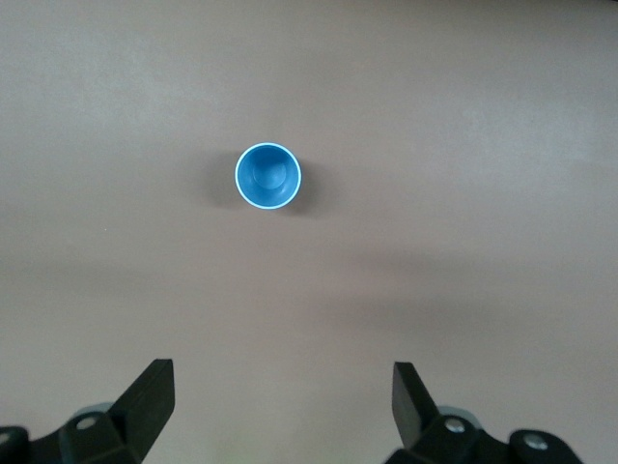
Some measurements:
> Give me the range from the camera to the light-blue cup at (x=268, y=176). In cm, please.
54.8
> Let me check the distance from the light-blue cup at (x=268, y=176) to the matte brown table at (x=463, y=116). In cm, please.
30.0
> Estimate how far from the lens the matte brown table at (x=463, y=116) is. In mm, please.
547
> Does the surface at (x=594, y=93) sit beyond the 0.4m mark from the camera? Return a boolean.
True
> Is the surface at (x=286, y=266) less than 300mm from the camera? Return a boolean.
False
